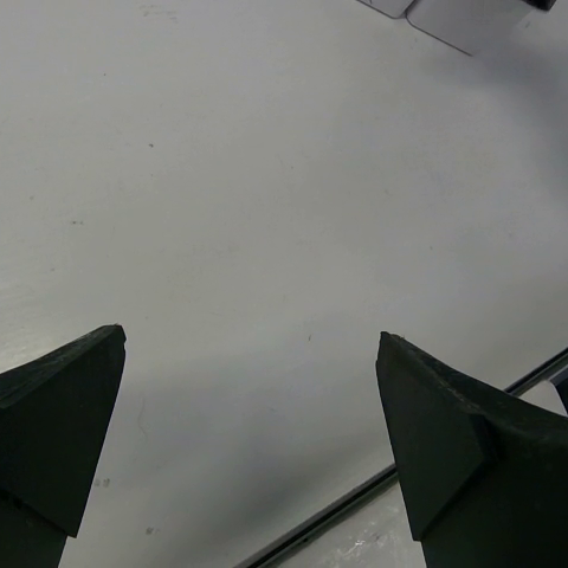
**Would you need to slide right to line up with the containers near x=456, y=18?**
Yep.

**0.24 m forward along the gripper axis — would that still leave it short of the containers near x=456, y=18?**
Yep.

